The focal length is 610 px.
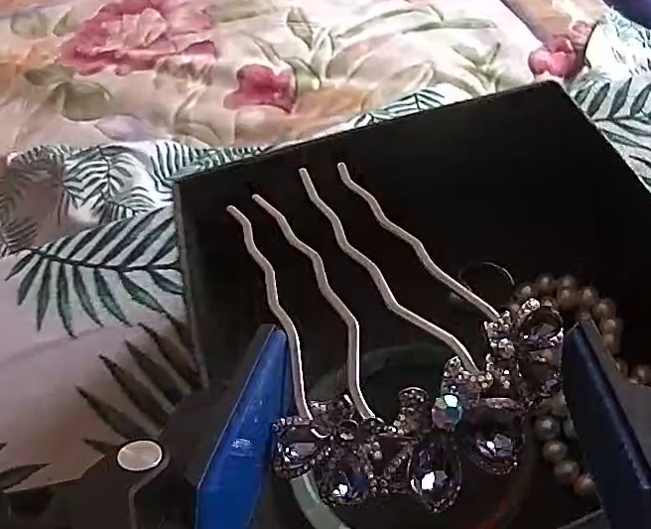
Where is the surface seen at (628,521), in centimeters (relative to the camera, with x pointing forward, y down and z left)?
(7.3, 3.8, -4.0)

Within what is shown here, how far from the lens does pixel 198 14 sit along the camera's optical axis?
0.903 meters

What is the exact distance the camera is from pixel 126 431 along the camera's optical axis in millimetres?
193

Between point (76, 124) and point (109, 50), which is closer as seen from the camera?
point (76, 124)

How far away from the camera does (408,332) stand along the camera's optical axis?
0.632 feet

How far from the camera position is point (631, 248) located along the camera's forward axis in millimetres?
163

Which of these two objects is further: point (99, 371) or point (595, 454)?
point (99, 371)

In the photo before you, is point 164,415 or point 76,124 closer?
point 164,415

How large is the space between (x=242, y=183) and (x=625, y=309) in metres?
0.123

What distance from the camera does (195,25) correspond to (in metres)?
0.884

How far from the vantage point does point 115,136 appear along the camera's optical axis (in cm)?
72.3

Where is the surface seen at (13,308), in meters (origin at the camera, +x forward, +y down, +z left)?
(0.229, 0.021, 0.130)

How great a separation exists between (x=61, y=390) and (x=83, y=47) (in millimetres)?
834

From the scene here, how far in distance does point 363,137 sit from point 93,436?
135 millimetres

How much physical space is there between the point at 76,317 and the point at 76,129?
0.602m

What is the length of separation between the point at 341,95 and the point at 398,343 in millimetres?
575

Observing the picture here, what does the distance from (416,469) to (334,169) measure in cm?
10.1

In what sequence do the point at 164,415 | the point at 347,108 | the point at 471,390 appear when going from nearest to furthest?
the point at 471,390 < the point at 164,415 < the point at 347,108

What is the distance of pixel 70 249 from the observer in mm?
244

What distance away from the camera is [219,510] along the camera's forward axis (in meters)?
0.082

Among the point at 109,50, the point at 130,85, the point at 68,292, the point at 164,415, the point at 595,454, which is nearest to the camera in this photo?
the point at 595,454

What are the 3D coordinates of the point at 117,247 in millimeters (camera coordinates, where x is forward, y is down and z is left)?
(242, -5, 86)

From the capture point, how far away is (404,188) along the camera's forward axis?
192mm
